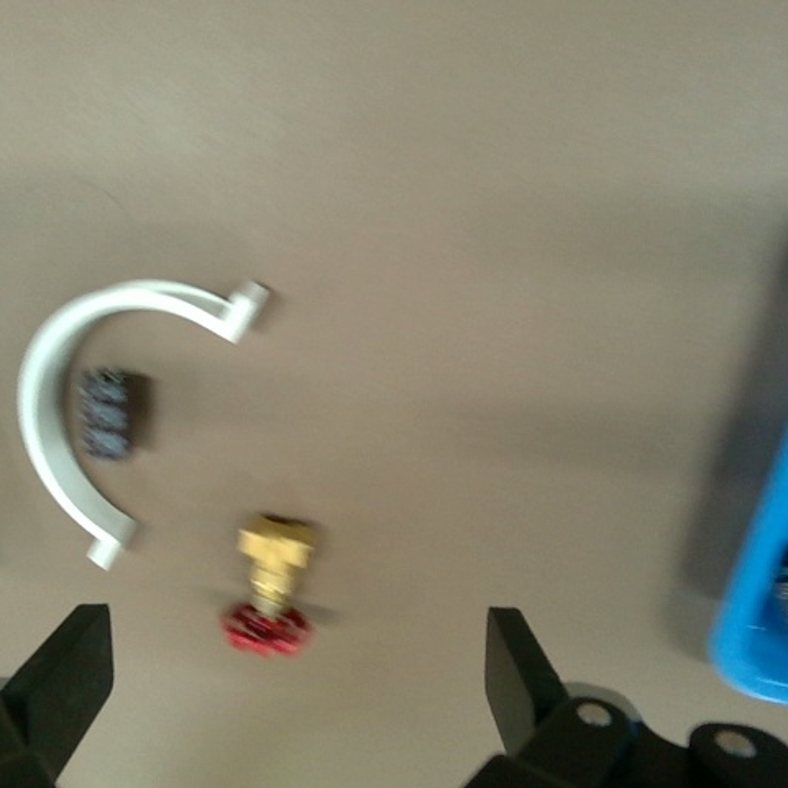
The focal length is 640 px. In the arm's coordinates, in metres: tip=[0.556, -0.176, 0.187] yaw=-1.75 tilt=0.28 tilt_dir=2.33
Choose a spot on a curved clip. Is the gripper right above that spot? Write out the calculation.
Curved clip: at (229, 316)
Where the gripper would land: (377, 408)
Offset right in the image ≈ -0.071 m
Offset up in the image ≈ 0.055 m
Image right, in the arm's axes = (cos(yaw), sin(yaw)) = (cos(-1.75), sin(-1.75)) = (-0.178, -0.984)
Image up, in the arm's axes = (-sin(yaw), cos(yaw)) = (0.984, -0.178)
Move = offset right * image right + offset up * image up = -0.071 * (-0.178, -0.984) + 0.055 * (0.984, -0.178) = (0.067, 0.060) m
New position = tip + move = (0.556, -0.176) + (0.067, 0.060) = (0.623, -0.116) m
Distance to move = sqrt(0.067^2 + 0.060^2) = 0.090 m
Lined up (within 0.02 m)? 0.090 >= 0.02, so no
